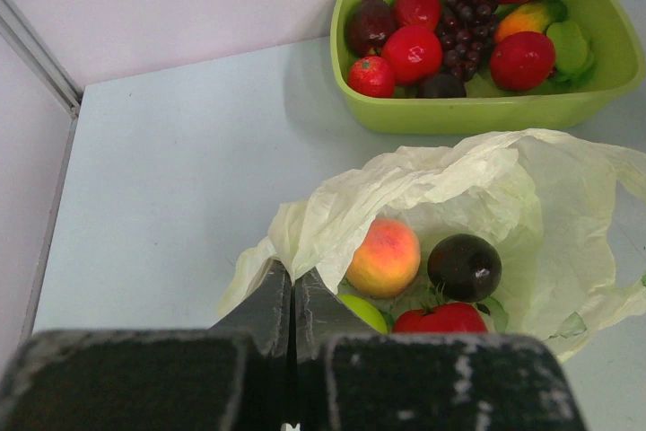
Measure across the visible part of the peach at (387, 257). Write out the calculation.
Actual size ≈ 7.7 cm
Edges: (369, 295), (405, 223)
Size in the image = √((405 - 369)² + (295 - 223)²) = 80 px
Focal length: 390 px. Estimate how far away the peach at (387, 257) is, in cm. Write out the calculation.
Distance = focal length × actual size / size in the image = 390 × 7.7 / 80 = 37.5 cm
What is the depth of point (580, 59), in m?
0.49
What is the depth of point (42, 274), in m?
0.49
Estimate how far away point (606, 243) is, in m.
0.33
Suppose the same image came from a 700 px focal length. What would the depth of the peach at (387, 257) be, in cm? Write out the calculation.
Distance = focal length × actual size / size in the image = 700 × 7.7 / 80 = 67.4 cm
